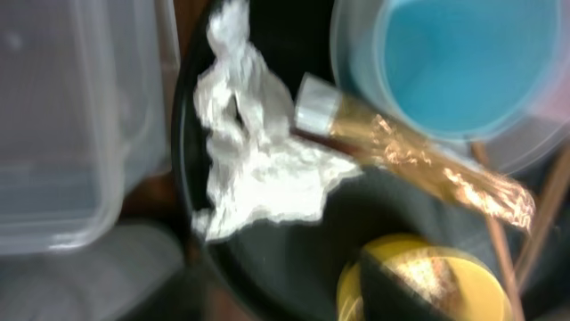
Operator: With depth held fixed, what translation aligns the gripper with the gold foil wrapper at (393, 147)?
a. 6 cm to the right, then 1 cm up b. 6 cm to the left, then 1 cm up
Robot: a. 6 cm to the right, then 1 cm up
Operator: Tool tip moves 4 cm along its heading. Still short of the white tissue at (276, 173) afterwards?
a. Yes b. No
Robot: a. Yes
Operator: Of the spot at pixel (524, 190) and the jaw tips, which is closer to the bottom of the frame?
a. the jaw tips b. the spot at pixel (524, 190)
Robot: a. the jaw tips
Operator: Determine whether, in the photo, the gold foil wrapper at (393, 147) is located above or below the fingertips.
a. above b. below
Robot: a. above
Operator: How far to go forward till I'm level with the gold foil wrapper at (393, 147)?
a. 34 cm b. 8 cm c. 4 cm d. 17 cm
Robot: b. 8 cm
